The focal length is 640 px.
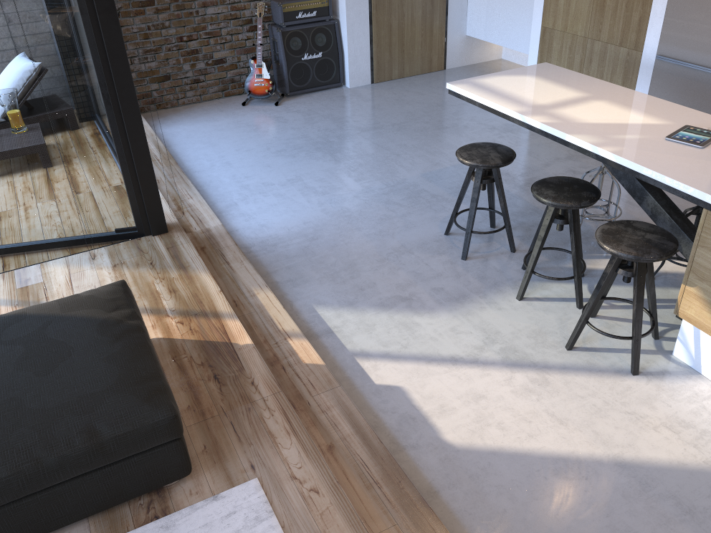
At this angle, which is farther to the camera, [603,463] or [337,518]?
[603,463]

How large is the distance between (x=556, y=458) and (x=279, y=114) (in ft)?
15.6

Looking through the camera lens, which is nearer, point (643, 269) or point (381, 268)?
point (643, 269)

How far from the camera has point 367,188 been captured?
489 cm

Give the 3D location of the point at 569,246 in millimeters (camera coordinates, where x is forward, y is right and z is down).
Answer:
(4047, 1365, -126)

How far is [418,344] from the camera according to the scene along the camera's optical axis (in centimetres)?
329

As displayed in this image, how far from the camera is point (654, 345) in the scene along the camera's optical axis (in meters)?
3.21

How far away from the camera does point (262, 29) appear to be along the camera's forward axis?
6.79m

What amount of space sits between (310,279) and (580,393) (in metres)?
1.69

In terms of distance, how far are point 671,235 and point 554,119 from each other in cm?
91

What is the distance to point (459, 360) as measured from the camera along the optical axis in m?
3.17

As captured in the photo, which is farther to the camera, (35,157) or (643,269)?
(35,157)

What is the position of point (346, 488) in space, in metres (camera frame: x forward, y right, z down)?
(2.43, -0.03, 0.85)

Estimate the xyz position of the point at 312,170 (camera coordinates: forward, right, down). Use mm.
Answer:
(5230, -350, -791)

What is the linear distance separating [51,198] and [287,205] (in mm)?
1596

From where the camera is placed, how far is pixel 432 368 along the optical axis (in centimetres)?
313

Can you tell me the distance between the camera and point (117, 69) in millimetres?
3436

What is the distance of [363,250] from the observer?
4115 mm

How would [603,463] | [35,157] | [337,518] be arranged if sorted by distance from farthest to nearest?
[35,157]
[603,463]
[337,518]

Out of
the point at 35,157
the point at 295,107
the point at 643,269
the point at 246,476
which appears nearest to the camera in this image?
the point at 246,476

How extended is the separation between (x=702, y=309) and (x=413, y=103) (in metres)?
4.28

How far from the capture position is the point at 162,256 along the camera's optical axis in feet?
12.3

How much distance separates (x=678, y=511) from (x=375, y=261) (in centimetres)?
217
